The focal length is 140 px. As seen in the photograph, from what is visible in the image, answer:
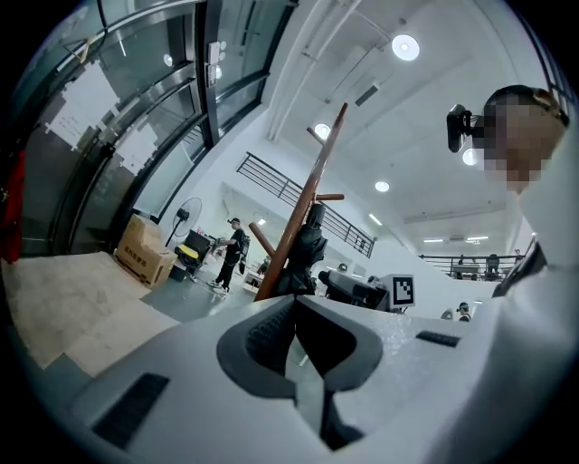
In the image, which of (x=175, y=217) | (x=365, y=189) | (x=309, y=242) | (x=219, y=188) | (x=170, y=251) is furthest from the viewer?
(x=365, y=189)

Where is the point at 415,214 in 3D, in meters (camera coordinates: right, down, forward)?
(5.802, -0.722, 5.047)

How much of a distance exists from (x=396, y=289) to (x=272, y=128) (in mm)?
4896

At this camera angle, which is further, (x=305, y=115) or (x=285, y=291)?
(x=305, y=115)

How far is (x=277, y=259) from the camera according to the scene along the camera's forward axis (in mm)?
280

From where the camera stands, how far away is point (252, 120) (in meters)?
2.69

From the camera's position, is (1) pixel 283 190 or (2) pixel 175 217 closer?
(2) pixel 175 217

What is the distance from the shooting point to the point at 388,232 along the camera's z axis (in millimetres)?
6579

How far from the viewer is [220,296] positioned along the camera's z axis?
2.22 meters

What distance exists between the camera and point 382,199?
5328 mm

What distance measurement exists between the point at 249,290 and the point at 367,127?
5.86 meters

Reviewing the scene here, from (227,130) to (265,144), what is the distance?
182.5 centimetres

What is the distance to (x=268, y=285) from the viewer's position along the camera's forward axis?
10.43 inches

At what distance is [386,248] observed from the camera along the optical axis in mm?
4602

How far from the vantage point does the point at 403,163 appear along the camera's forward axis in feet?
11.64

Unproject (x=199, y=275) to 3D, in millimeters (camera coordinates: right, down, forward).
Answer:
(-1970, 973, 2535)

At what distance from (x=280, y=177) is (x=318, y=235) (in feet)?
13.94

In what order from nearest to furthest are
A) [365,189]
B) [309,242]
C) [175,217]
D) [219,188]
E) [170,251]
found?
1. [309,242]
2. [170,251]
3. [175,217]
4. [219,188]
5. [365,189]

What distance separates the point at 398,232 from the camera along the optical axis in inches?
242.24

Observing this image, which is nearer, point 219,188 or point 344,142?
point 219,188

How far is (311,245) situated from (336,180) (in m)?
5.54

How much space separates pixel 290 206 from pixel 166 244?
324.5 cm

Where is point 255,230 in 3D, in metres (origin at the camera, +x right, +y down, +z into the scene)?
(-0.080, 0.002, 0.299)
